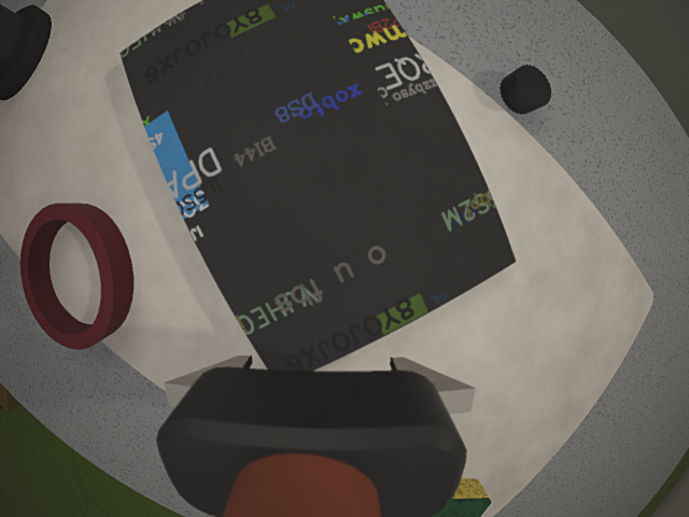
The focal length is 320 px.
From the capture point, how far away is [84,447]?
0.629 feet

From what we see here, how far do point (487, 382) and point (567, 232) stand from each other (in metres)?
0.12

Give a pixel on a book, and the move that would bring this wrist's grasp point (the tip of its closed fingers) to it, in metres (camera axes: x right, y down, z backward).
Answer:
(314, 170), offset (-0.001, -0.099, 0.015)

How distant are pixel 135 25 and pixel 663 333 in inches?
21.95

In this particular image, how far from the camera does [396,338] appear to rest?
7.61 inches

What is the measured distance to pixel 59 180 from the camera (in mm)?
163

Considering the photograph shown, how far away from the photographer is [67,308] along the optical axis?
175 millimetres

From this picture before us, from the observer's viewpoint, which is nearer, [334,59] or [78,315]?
[334,59]

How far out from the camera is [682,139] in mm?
193

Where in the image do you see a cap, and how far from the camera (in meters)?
[525,89], 0.157 meters

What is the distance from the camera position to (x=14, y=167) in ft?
0.51

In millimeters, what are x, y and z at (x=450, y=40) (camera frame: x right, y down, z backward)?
(70, -143, -170)

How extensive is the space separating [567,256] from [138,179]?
0.30 m

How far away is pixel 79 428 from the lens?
0.19m

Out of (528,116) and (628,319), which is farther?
(628,319)

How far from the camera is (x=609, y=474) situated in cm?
24.5

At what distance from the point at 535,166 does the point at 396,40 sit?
122 millimetres

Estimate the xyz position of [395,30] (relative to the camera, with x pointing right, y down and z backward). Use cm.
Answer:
(2.8, -12.6, -14.5)

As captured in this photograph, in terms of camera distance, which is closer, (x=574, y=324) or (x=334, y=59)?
(x=334, y=59)
